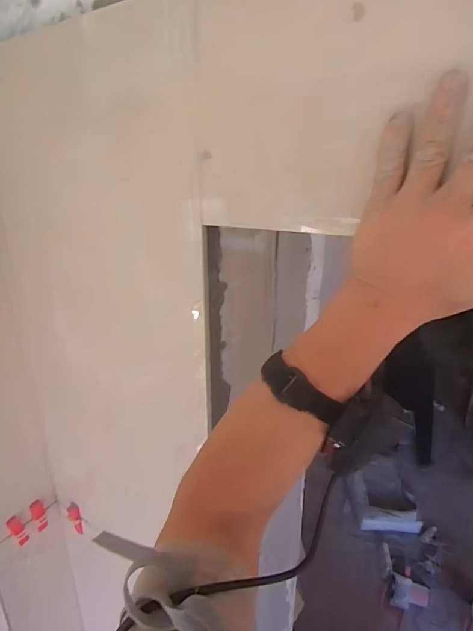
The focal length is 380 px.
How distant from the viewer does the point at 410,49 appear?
0.887ft

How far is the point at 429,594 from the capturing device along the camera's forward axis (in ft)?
6.160

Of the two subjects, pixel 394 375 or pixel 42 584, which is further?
pixel 394 375

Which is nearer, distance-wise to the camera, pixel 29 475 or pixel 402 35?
pixel 402 35

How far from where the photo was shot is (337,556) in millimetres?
2265

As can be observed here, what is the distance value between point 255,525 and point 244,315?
267mm

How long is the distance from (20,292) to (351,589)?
2.414 meters

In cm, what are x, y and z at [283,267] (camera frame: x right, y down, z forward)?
(6.9, -7.2, 57.0)

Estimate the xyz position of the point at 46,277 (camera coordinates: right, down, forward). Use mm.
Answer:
(-334, -66, 673)

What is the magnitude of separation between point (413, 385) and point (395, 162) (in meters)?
2.613

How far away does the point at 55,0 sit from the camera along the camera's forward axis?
44.2 cm

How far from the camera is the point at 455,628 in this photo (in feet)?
5.842

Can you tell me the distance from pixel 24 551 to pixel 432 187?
0.877m

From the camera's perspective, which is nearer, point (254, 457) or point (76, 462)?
point (254, 457)

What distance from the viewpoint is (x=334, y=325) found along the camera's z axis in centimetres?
30.3

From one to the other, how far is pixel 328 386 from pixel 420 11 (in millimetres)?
268

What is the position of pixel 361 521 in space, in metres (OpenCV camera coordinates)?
(0.728, 1.196, 2.226)

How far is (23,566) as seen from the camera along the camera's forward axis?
2.380 feet

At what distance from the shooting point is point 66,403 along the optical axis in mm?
742

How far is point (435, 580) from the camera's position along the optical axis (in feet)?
6.298

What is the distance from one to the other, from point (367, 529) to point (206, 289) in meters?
2.336

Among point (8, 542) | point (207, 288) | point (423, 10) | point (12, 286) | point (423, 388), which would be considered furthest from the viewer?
point (423, 388)

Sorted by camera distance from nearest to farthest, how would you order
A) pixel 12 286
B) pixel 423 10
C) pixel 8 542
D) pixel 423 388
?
1. pixel 423 10
2. pixel 12 286
3. pixel 8 542
4. pixel 423 388
